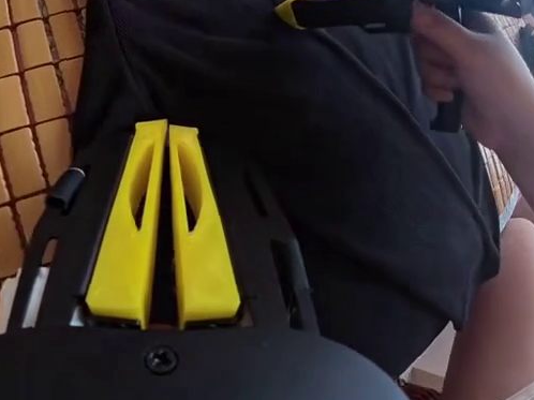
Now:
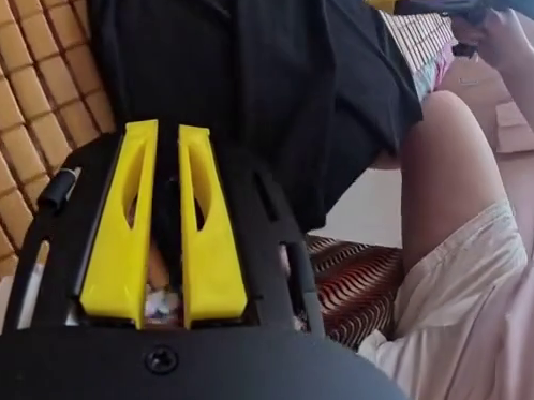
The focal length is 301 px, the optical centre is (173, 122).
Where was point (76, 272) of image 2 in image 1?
on the gripper
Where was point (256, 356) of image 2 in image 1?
on the gripper
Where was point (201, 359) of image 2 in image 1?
on the gripper
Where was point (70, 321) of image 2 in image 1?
on the gripper
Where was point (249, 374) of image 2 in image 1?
on the gripper
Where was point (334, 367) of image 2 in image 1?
on the gripper
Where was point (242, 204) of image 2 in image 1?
on the gripper
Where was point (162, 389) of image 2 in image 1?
on the gripper
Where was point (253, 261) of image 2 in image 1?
on the gripper
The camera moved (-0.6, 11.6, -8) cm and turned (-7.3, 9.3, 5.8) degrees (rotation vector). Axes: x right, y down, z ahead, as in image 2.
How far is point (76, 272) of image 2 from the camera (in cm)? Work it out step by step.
Match in image 1: it moves with the camera, so can't triangulate
Depth by eye ≈ 6.4 cm
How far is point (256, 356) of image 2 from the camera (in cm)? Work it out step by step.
Match in image 1: it moves with the camera, so can't triangulate
Depth by eye ≈ 4.5 cm
